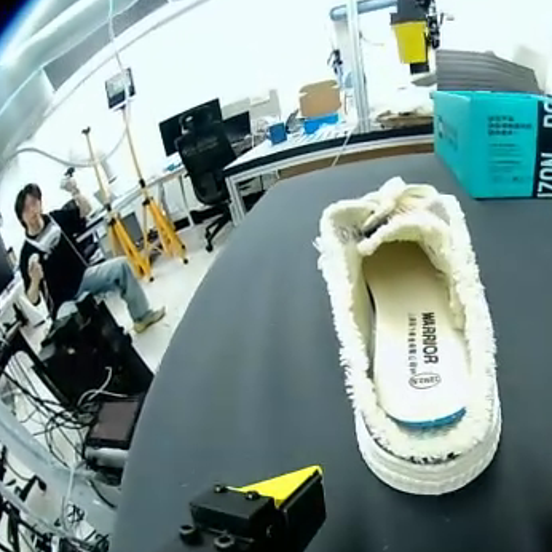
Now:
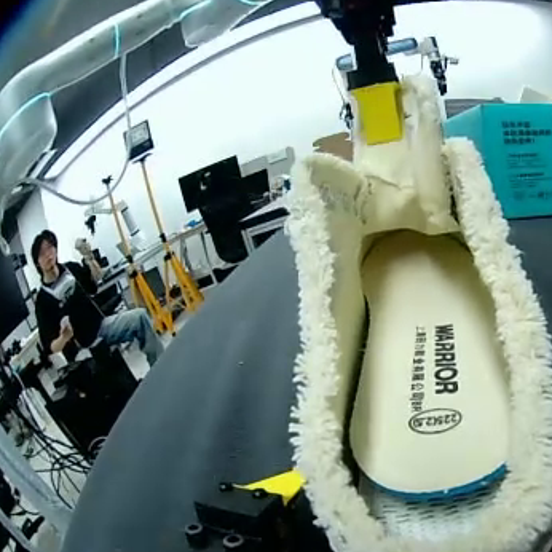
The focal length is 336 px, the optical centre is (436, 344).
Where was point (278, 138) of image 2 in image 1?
[262, 81]
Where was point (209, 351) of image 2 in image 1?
[232, 316]
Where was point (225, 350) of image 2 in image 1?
[247, 315]
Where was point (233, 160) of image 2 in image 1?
[215, 103]
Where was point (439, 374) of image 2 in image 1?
[426, 349]
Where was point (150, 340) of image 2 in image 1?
[131, 288]
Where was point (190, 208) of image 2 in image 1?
[170, 151]
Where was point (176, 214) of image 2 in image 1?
[152, 152]
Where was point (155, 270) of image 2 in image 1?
[132, 215]
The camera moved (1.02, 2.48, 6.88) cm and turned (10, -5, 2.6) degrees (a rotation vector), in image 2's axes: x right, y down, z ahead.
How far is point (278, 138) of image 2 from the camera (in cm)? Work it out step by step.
In image 1: (262, 81)
Lens distortion: too large to triangulate
Depth by eye ≈ 267.7 cm
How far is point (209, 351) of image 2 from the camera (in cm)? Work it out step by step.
In image 1: (232, 316)
Lens distortion: too large to triangulate
Depth by eye ≈ 21.8 cm
